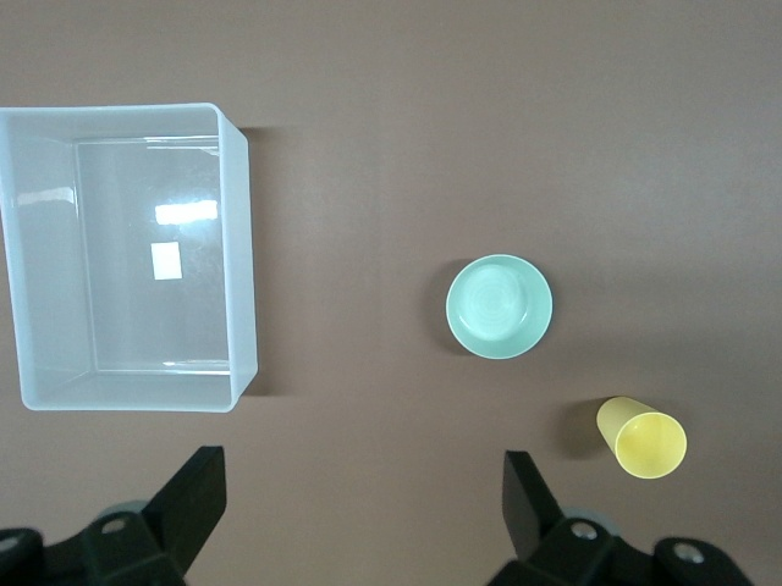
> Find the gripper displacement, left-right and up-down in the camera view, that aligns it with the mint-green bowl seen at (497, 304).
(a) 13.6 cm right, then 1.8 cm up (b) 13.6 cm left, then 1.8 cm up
(a)
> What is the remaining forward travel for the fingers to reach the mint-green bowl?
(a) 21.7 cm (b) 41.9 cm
(b)
